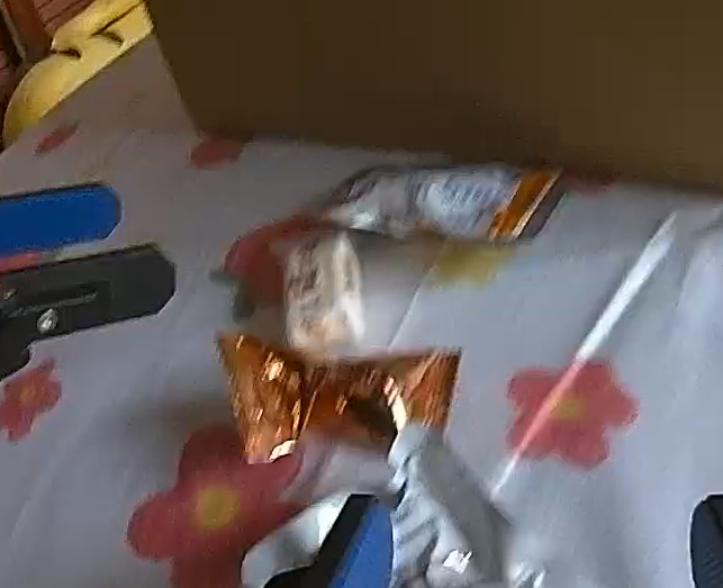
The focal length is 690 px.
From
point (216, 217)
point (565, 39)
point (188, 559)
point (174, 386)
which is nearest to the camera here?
point (188, 559)

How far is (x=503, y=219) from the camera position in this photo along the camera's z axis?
19.2cm

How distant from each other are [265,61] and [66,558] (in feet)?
0.600

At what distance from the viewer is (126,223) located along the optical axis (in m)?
0.281

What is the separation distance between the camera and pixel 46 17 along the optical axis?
76.7cm

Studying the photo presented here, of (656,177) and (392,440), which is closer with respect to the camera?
(392,440)

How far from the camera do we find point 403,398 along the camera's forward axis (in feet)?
0.543

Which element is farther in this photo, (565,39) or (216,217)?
(216,217)

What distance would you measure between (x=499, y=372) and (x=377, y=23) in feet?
0.390

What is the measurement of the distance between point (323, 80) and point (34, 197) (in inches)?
4.38

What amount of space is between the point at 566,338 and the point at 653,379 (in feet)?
0.085

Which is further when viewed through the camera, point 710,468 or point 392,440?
point 392,440

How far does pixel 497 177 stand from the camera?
0.698 ft

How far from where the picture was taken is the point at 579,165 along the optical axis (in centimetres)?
21.3

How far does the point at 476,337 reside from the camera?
0.591 feet

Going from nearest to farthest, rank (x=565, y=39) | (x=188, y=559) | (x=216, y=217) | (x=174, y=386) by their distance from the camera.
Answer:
(x=188, y=559) < (x=565, y=39) < (x=174, y=386) < (x=216, y=217)

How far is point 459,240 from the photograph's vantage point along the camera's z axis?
21.0 centimetres

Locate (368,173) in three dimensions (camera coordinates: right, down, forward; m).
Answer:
(0.002, -0.043, 0.248)

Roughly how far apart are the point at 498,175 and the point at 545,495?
0.107m

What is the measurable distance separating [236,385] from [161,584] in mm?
53

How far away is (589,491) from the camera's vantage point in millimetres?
139

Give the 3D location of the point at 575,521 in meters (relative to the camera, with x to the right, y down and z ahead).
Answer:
(0.043, 0.048, 0.135)

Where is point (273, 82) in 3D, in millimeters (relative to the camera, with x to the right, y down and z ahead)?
(-37, -81, 262)
